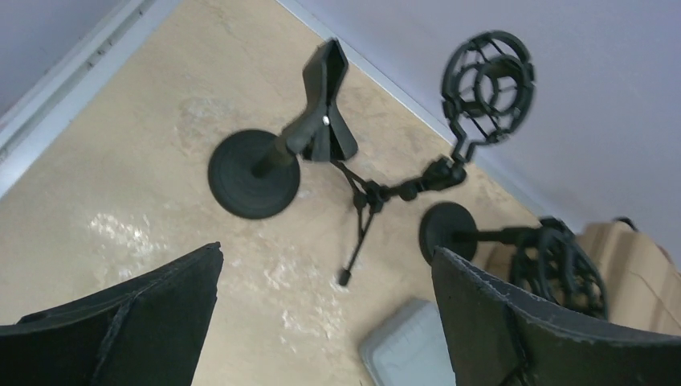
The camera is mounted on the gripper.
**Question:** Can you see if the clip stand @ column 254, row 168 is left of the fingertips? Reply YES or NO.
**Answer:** YES

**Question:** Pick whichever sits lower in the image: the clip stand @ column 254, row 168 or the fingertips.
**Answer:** the fingertips

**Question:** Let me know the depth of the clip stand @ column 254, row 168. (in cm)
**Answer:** 39.6 cm

